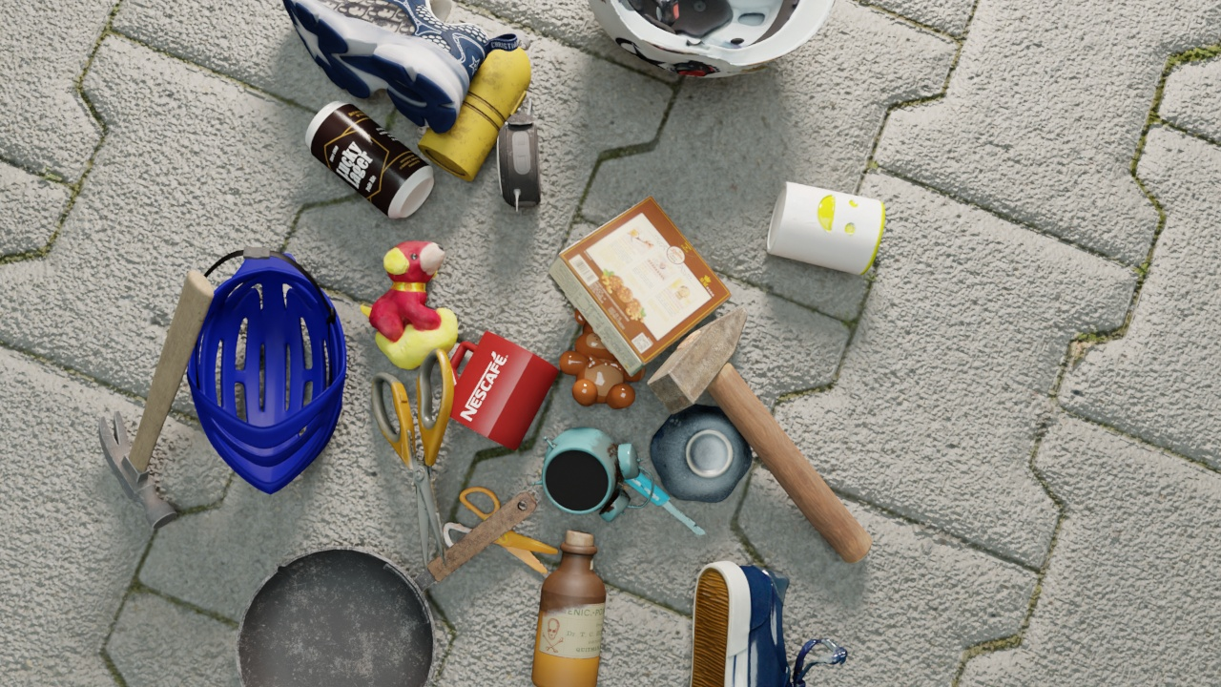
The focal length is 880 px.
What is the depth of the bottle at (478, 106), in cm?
95.7
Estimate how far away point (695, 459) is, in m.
0.904
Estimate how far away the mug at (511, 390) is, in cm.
92.3
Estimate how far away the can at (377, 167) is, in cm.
94.3
